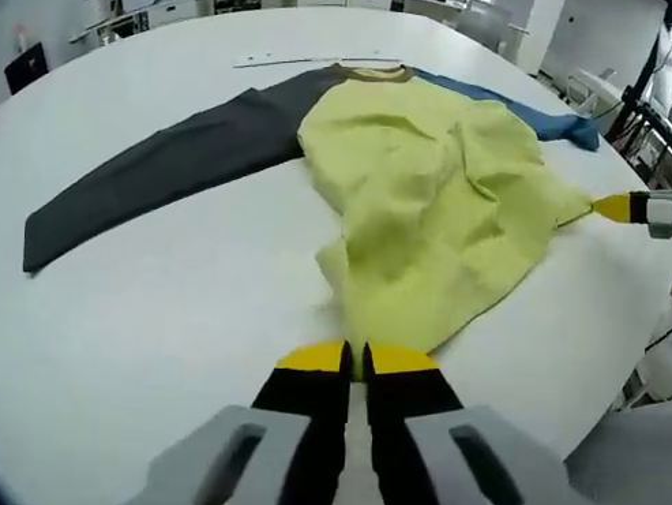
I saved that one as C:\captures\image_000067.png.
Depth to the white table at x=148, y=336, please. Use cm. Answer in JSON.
{"value_cm": 14.5}
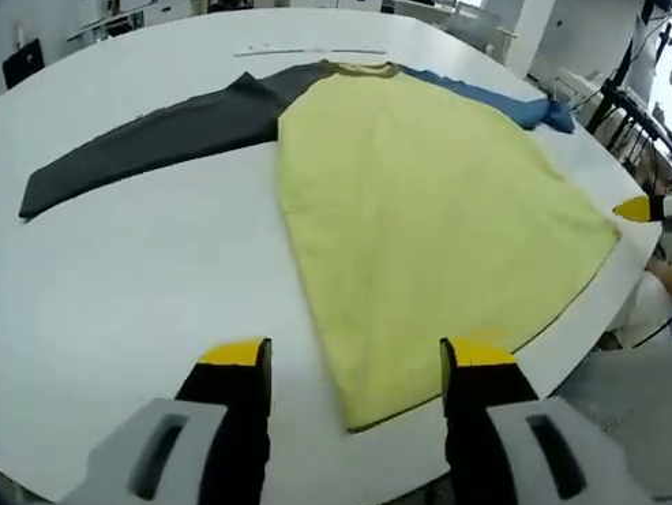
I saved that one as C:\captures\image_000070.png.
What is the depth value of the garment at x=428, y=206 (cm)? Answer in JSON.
{"value_cm": 21.3}
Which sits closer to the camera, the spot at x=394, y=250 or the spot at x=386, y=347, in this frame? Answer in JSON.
{"value": "spot at x=386, y=347"}
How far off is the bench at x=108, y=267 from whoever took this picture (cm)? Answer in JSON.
{"value_cm": 15.2}
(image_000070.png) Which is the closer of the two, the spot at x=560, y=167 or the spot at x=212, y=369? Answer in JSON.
{"value": "spot at x=212, y=369"}
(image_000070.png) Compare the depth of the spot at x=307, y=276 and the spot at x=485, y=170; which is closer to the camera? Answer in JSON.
{"value": "spot at x=307, y=276"}
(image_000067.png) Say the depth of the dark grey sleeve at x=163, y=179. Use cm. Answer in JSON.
{"value_cm": 21.2}
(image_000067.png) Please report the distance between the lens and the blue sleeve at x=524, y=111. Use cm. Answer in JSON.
{"value_cm": 36.7}
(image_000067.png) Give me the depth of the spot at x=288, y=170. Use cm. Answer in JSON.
{"value_cm": 23.1}
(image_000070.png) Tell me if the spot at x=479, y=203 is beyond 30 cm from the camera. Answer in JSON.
{"value": false}
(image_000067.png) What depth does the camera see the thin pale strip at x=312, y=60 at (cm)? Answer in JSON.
{"value_cm": 38.0}
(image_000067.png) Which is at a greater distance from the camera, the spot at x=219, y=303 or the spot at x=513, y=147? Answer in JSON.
{"value": "spot at x=513, y=147"}
